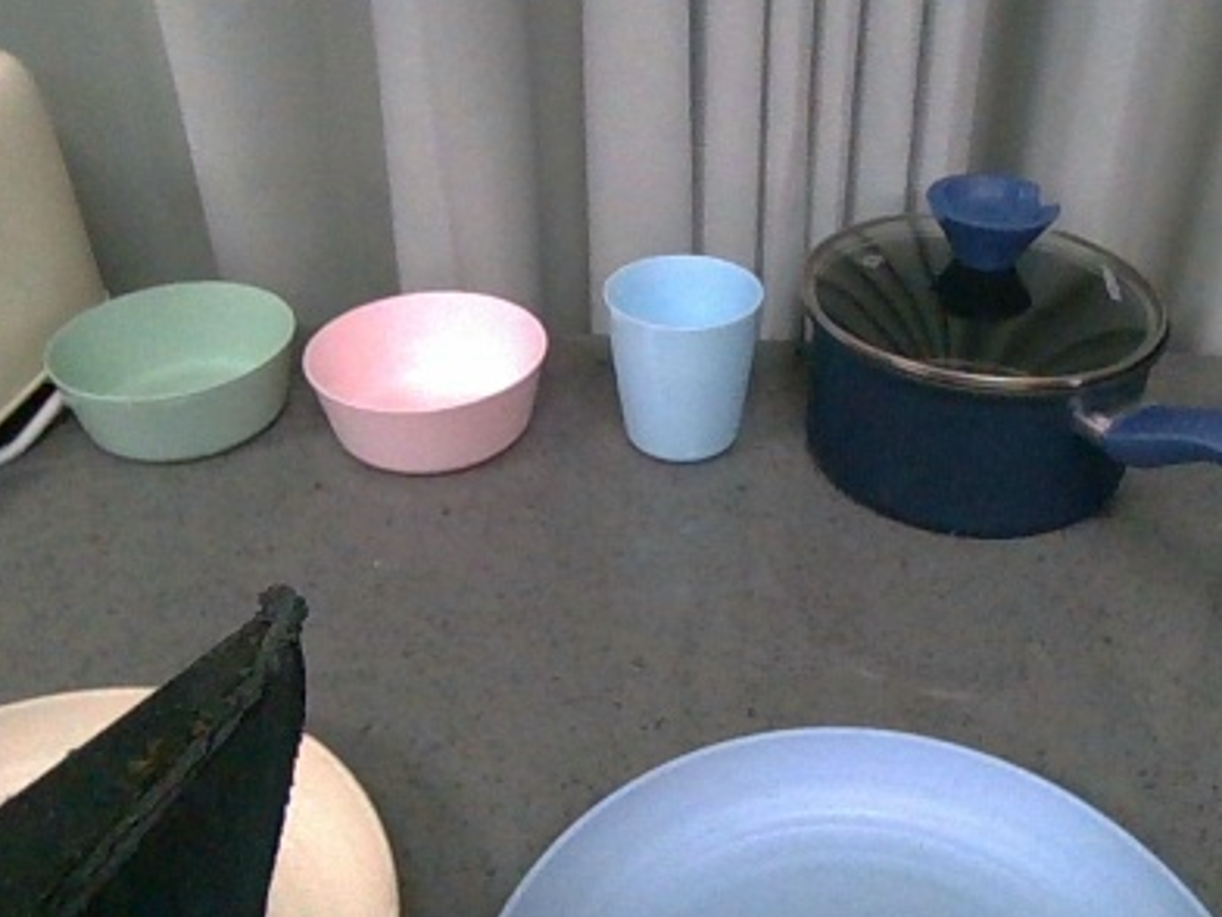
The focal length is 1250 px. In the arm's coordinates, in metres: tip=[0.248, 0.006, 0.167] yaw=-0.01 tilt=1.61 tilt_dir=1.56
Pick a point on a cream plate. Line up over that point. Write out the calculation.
Cream plate: pixel (331, 915)
Spot straight below the gripper: below the picture
Error right in the picture ≈ -0.123 m
Error up in the picture ≈ 0.167 m
Picture right, in the arm's axes = (cos(yaw), sin(yaw)) = (cos(-0.01), sin(-0.01)) = (1.000, -0.010)
Picture up, in the arm's axes = (-sin(yaw), cos(yaw)) = (0.010, 1.000)
Move = error right × picture right + error up × picture up = -0.123 × (1.000, -0.010) + 0.167 × (0.010, 1.000) = (-0.121, 0.168) m
Goal = tip + move = (0.248, 0.006) + (-0.121, 0.168) = (0.127, 0.174) m
Distance to move = √((-0.121)² + 0.168²) = 0.207 m
Lined up already (within 0.02 m)? 0.207 ≥ 0.02, so no
